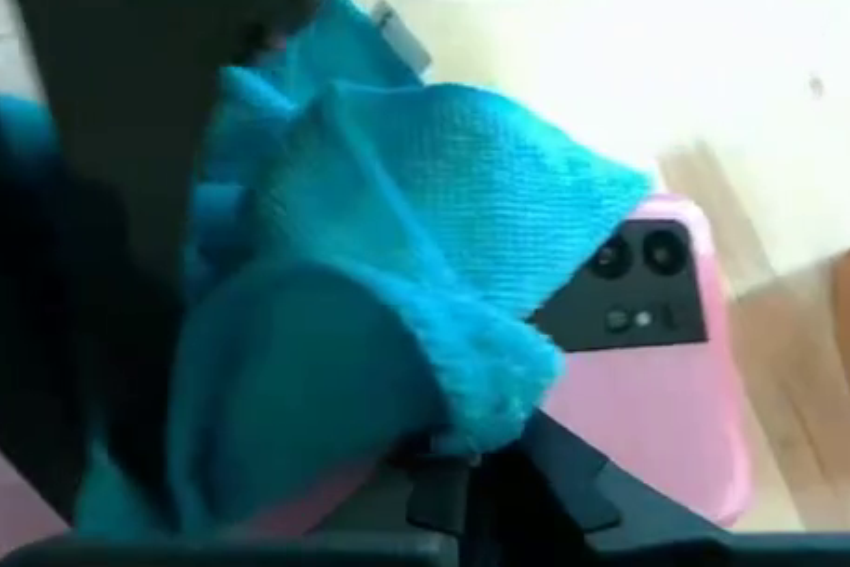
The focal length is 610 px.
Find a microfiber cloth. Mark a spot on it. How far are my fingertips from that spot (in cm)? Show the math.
Where the fingertips would meet: at (492, 418), depth ≈ 10.9 cm
Microfiber cloth: at (404, 209), depth ≈ 9.6 cm
Forward = object depth - fingertip depth = 9.6 - 10.9 = -1.3 cm
Right of the fingertips ≈ -1.5 cm
Down from the fingertips ≈ -3.5 cm
Distance = sqrt(forward^2 + right^2 + down^2) = sqrt((-1.3)^2 + (-1.5)^2 + (-3.5)^2) = 4.0 cm
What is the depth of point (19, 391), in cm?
8.2
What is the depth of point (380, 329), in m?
0.09
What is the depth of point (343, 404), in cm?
9.1
